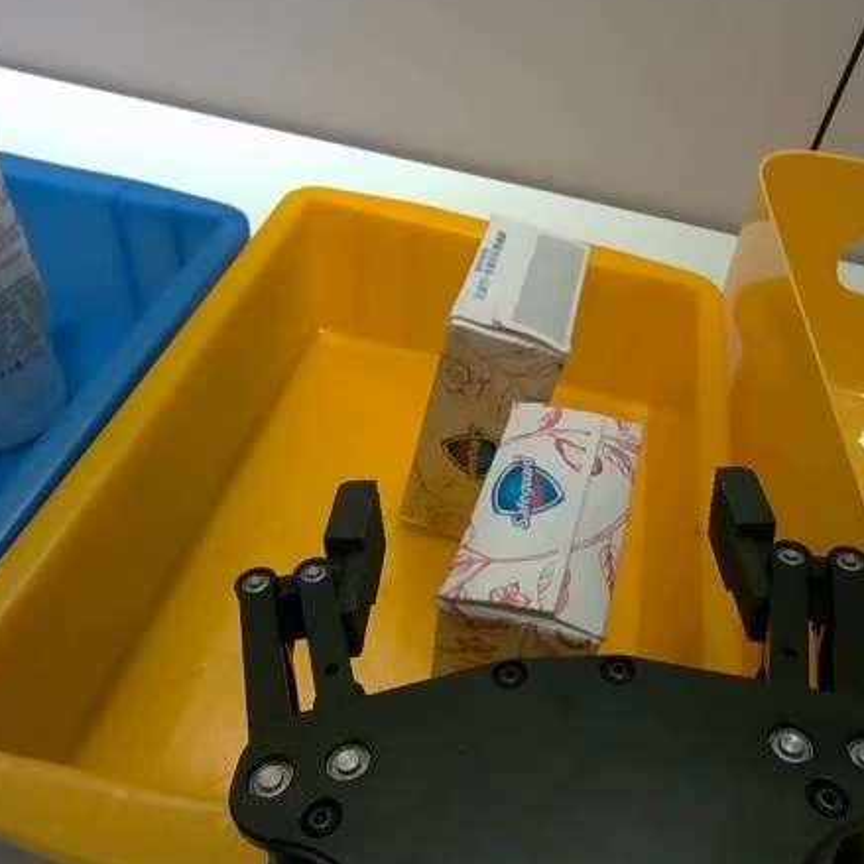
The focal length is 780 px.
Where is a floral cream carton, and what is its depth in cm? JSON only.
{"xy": [493, 331], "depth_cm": 21.3}
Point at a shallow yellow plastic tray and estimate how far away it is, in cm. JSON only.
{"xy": [69, 721], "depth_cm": 19.8}
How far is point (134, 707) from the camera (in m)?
0.215
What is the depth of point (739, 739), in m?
0.105
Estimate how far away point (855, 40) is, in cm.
37.1
